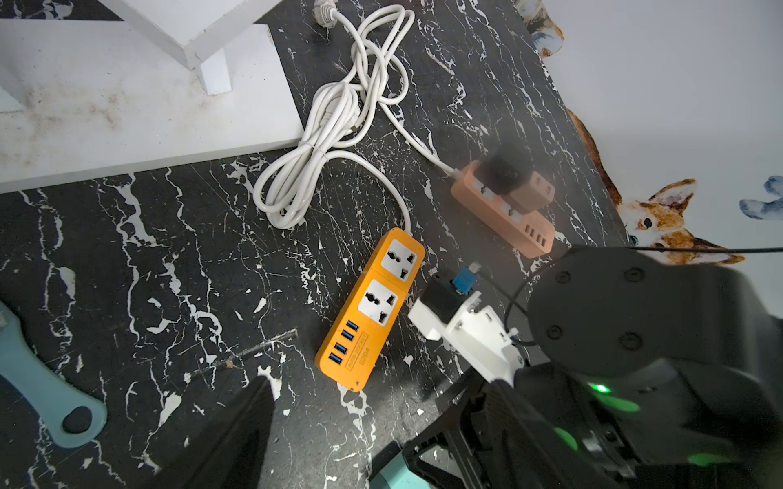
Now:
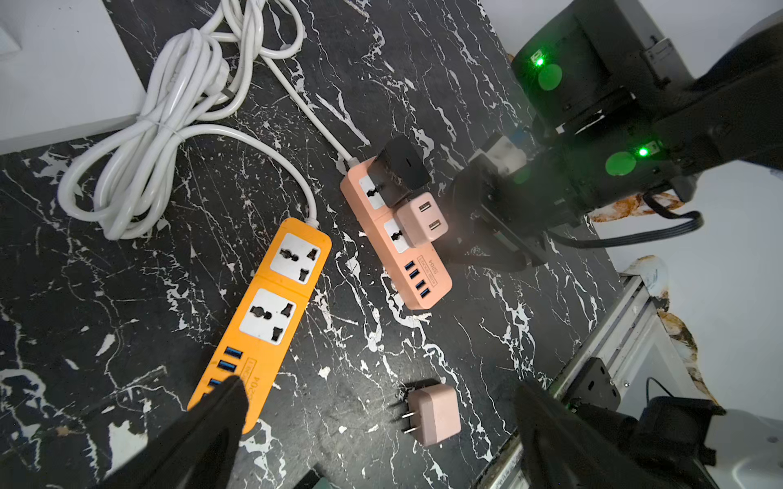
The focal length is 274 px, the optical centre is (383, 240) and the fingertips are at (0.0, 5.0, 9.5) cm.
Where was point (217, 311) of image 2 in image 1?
[333, 294]
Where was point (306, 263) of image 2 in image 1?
[406, 264]
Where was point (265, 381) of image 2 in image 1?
[373, 352]
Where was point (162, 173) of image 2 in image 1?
[314, 183]
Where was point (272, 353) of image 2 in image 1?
[379, 331]
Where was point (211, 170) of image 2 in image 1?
[336, 184]
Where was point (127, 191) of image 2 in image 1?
[289, 194]
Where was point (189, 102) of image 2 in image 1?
[336, 133]
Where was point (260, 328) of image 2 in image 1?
[371, 310]
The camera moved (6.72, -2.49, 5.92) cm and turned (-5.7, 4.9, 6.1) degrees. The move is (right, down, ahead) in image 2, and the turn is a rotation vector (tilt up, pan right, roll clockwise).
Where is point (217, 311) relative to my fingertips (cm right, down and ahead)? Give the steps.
Same point in image 1: (333, 294)
Lens distortion: small
Without the rotation = (333, 294) rotated by (5.7, -4.9, -6.1) degrees = (314, 273)
Disparity in x = 314 - 217 = 97 px
Pixels from centre = 314 - 383 = -69 px
Depth = (focal length * move right - pixels from centre * move ahead) / disparity = (274 * 6.72 - (-69) * 5.92) / 97 = (1841.28 - (-408.48)) / 97 = 2249.76 / 97 = 23.2 cm
Right of the camera ~ -14.1 cm
Down from the camera ~ 5.7 cm
From the fingertips = (right, down, depth) - fingertips = (-14.1, 5.7, 23.2) - (0.0, 5.0, 9.5) = (-14.1, 0.7, 13.7) cm
Would closing now pinch that exact spot? no
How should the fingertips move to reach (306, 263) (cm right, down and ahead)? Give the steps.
Same point in image 1: (406, 264)
Lens distortion: small
Without the rotation = (406, 264) rotated by (5.7, -4.9, -6.1) degrees = (383, 235)
Disparity in x = 383 - 306 = 77 px
Pixels from centre = 383 - 383 = 0 px
Depth = (focal length * move right - pixels from centre * move ahead) / disparity = (274 * 6.72 - 0 * 5.92) / 77 = (1841.28 - 0) / 77 = 1841.28 / 77 = 23.9 cm
Right of the camera = (x - centre x) * depth / focal length = (306 - 383) * 23.9 / 274 = -6.7 cm
Down from the camera = (y - centre y) * depth / focal length = (263 - 240) * 23.9 / 274 = 2.0 cm
From the fingertips = (right, down, depth) - fingertips = (-6.7, 2.0, 23.9) - (0.0, 5.0, 9.5) = (-6.7, -3.0, 14.4) cm
Would closing now pinch that exact spot? no
